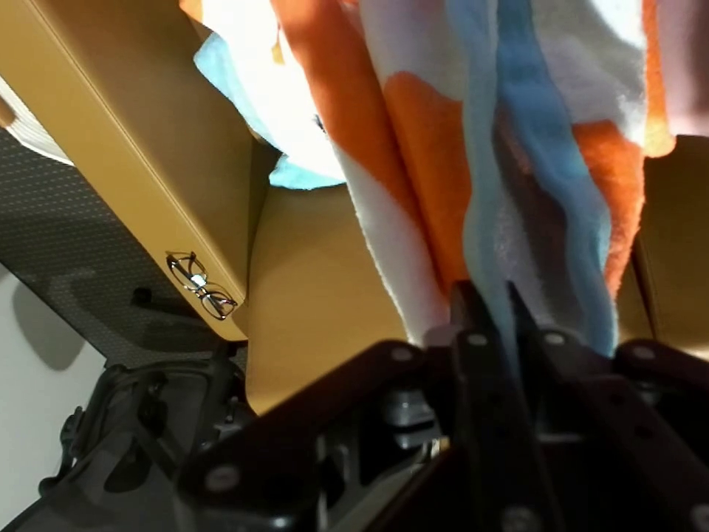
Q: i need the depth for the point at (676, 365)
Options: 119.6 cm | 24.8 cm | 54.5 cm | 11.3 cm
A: 11.3 cm
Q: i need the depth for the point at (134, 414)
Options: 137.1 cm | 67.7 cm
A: 137.1 cm
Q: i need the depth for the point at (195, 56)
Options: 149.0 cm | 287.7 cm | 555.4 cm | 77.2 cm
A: 77.2 cm
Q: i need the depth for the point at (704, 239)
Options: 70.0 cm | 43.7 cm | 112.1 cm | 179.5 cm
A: 70.0 cm
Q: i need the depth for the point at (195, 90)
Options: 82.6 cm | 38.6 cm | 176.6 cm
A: 82.6 cm
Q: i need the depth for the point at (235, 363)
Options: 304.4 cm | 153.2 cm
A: 153.2 cm
